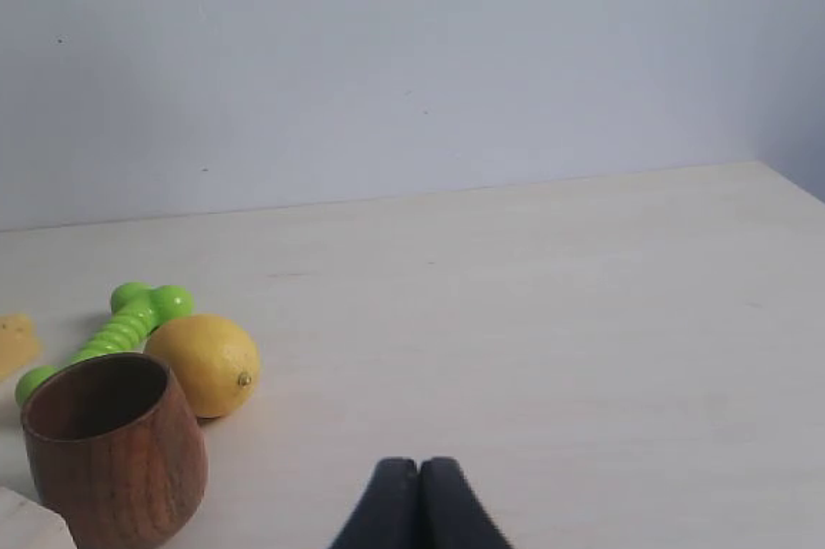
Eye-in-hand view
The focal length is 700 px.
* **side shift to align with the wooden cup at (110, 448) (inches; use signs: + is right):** -4.8
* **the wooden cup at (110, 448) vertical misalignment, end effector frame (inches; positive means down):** 3.1
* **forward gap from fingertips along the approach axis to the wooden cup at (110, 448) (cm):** 15.3
